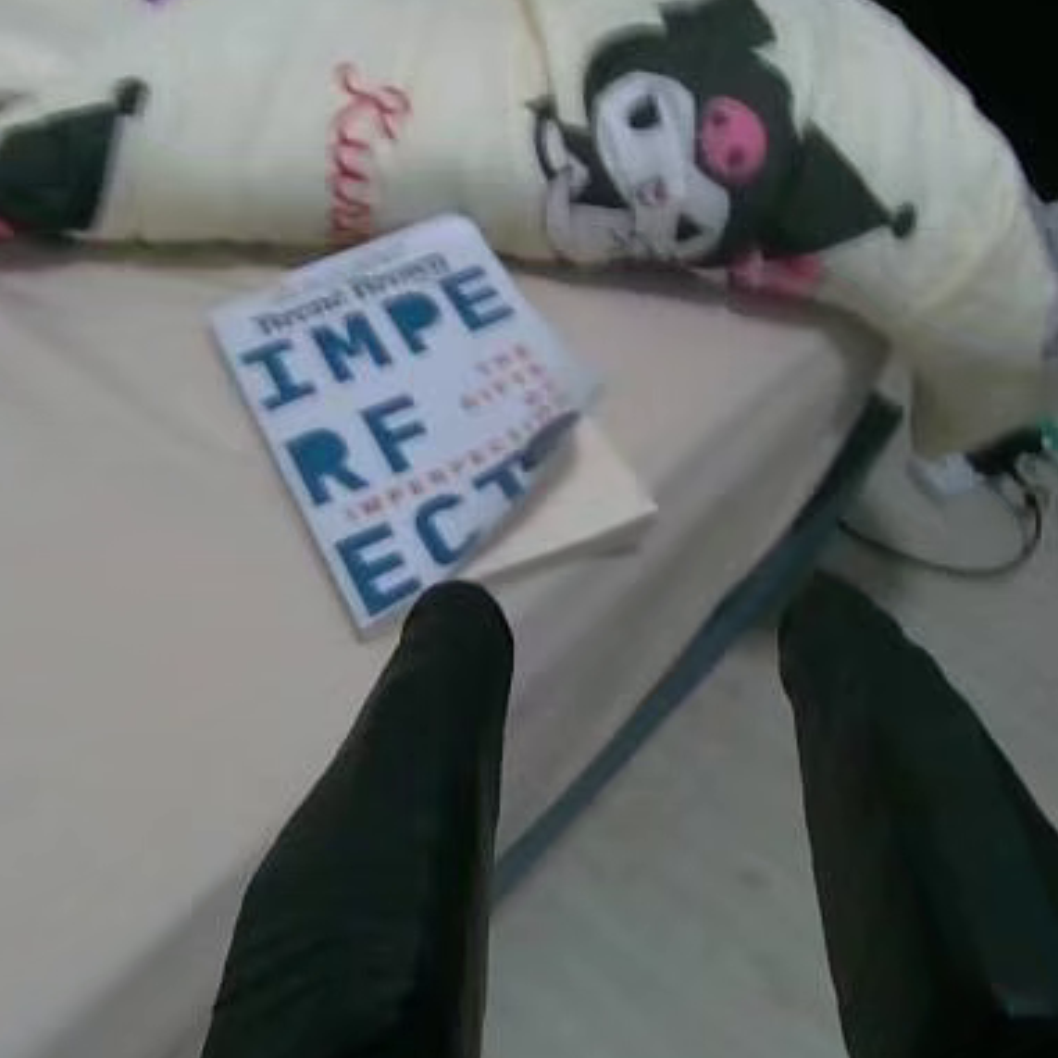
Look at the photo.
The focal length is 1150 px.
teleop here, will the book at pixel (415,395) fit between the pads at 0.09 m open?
no

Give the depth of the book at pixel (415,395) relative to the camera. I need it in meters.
about 0.534 m

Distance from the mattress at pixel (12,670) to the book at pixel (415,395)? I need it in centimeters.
about 20.5 cm

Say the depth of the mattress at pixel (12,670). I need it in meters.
about 0.440 m

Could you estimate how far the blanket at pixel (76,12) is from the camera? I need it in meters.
about 0.653 m

